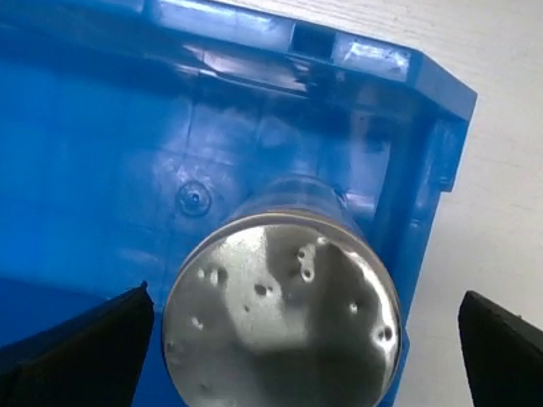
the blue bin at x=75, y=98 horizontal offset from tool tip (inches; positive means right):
-4.6
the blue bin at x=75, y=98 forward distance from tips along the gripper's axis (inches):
5.2
